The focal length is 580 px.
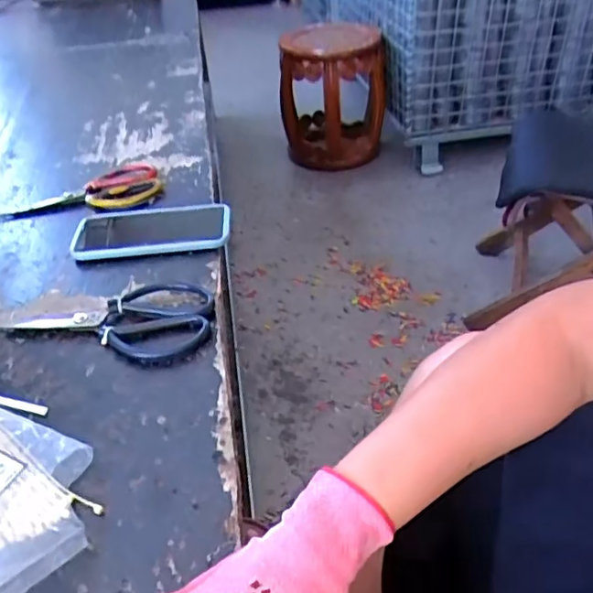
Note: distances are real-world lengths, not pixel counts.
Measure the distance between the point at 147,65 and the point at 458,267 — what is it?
840 millimetres

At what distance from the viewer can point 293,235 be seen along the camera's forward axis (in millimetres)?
1556

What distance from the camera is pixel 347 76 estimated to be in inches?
62.18

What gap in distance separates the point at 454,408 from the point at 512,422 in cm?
4.0

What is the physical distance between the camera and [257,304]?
1.381 metres

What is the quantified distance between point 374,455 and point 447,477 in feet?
0.152

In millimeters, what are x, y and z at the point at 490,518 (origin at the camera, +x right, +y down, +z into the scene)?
(152, 174, 453)

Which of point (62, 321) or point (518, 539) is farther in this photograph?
point (62, 321)

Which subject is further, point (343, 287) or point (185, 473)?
point (343, 287)

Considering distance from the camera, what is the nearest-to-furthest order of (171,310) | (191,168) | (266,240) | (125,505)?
(125,505) < (171,310) < (191,168) < (266,240)

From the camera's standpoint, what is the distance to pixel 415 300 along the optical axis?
1.341 meters

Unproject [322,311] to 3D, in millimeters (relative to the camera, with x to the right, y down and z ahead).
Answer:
(60, 35, 1336)

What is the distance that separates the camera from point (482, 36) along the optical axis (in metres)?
1.523

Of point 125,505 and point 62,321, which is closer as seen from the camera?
point 125,505

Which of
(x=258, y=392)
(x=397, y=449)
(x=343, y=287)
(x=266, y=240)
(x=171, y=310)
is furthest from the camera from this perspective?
(x=266, y=240)

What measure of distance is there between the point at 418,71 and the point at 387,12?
0.580 ft

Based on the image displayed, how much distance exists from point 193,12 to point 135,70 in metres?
0.609

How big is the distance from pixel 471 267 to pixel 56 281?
1.087 m

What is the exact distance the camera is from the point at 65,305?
1.835ft

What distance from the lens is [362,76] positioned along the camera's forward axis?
1.606m

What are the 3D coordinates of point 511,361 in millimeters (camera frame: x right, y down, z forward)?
(130, 40, 350)

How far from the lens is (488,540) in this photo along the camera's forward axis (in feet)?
1.505

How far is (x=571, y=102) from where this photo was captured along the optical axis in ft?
5.527
